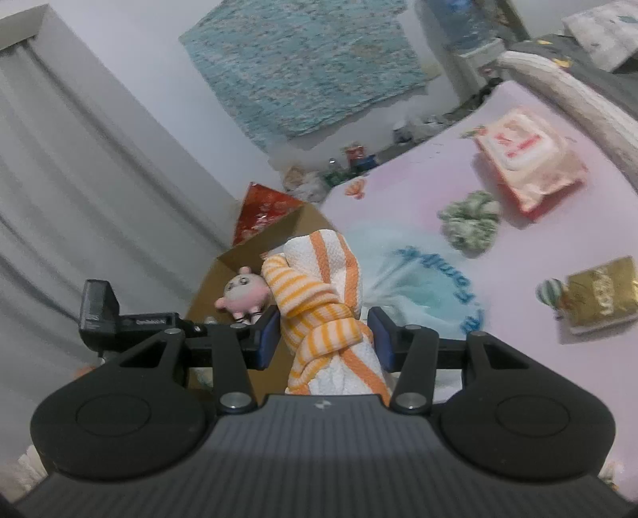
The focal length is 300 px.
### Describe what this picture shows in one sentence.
A black two-jawed gripper is over a pale pink surface with several small items on it, next to an open cardboard box and a grey curtain.

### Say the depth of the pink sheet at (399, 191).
Judging by eye, the pink sheet at (399, 191) is 57.9 cm from the camera.

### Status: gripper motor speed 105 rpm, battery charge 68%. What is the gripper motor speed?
The gripper motor speed is 105 rpm.

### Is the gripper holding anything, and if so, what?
Yes, it is holding a knotted white cloth with orange and yellow stripes.

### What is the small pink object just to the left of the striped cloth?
A pink pig toy

